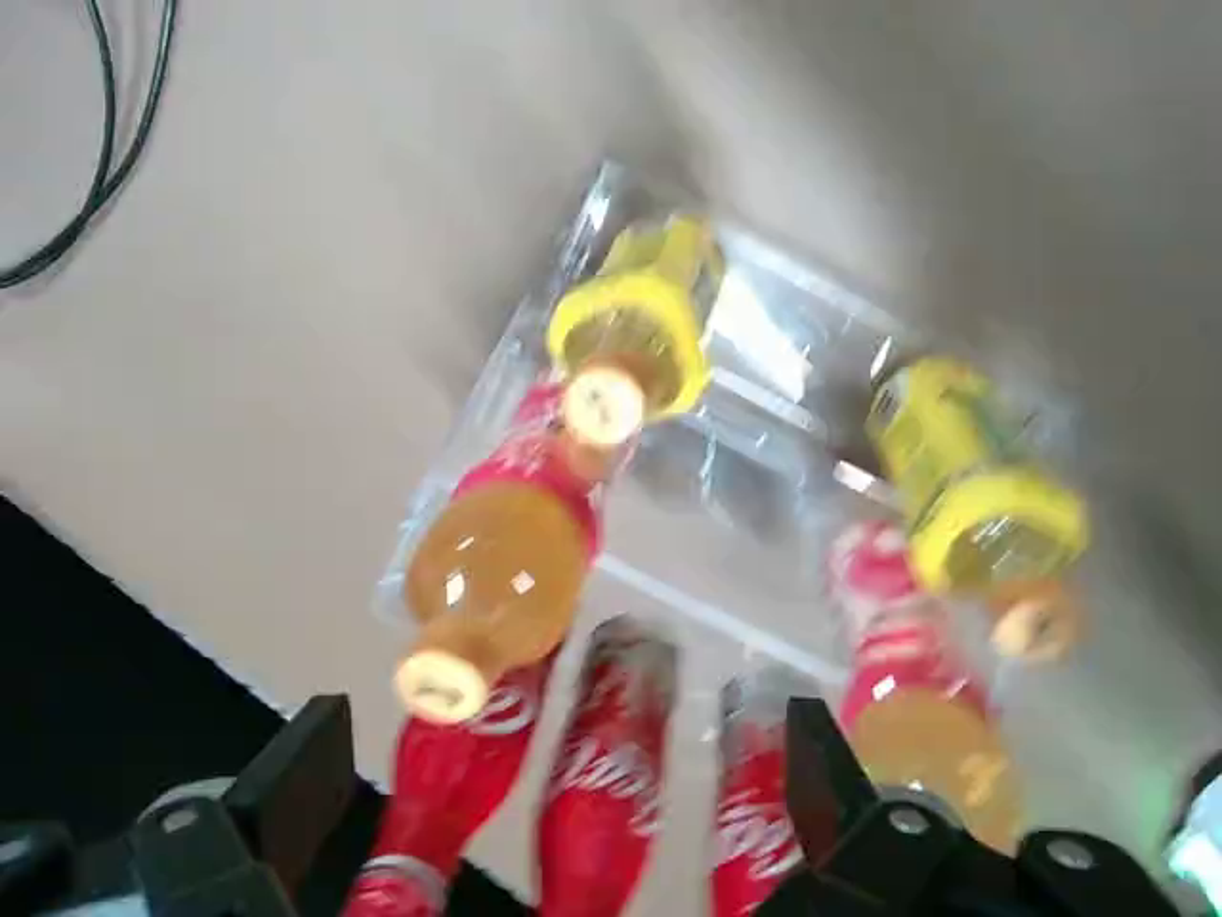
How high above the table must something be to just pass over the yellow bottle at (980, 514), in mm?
198 millimetres.
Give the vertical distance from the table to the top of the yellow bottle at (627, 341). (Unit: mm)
222 millimetres.
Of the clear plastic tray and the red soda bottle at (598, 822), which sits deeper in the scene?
The clear plastic tray.
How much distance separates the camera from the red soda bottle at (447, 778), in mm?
283 millimetres.
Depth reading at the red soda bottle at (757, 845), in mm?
304 millimetres.
